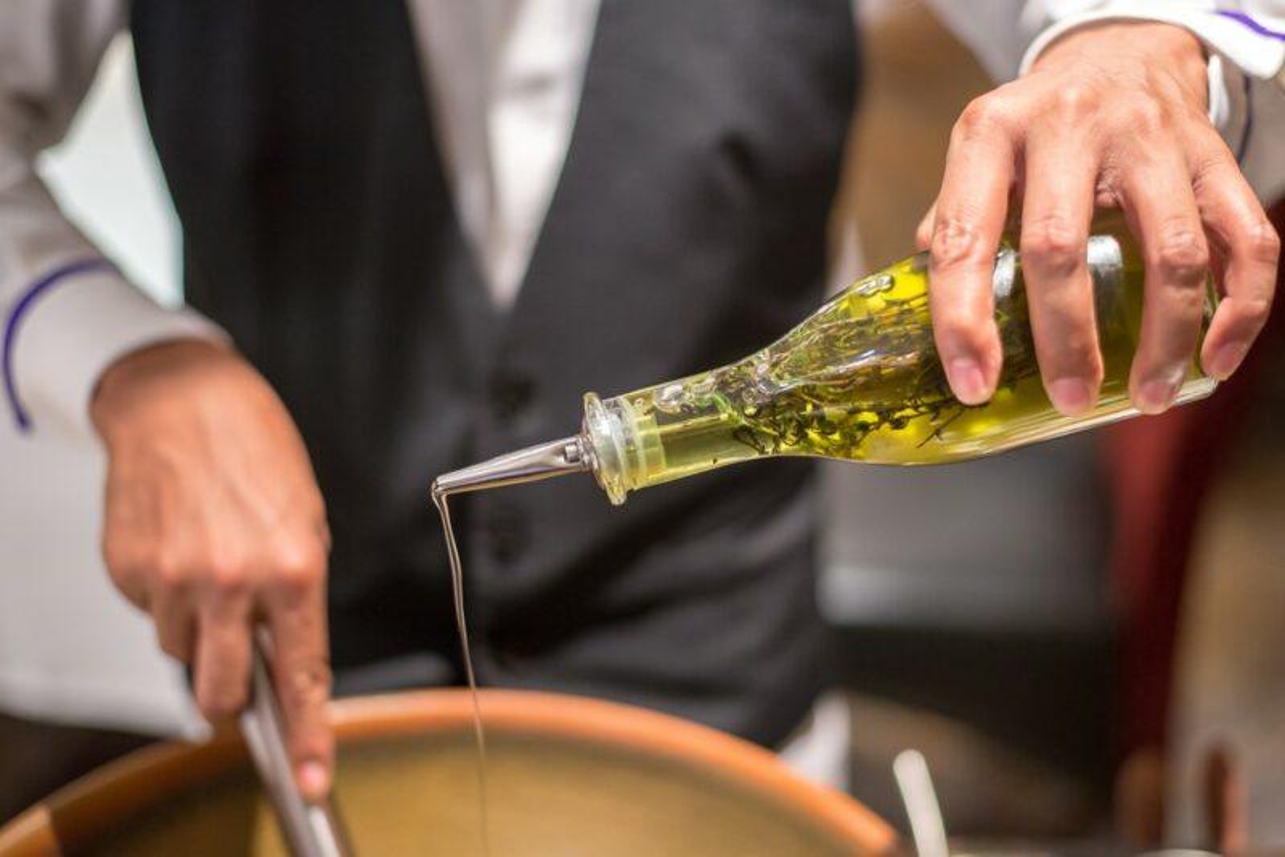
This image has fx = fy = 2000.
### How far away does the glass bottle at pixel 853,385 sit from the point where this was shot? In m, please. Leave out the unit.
0.670

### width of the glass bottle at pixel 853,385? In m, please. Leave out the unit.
0.055

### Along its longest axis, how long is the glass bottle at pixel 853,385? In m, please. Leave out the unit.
0.266

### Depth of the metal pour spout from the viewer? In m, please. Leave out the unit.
0.676

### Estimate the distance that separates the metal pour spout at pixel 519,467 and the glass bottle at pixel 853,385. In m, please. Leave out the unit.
0.116

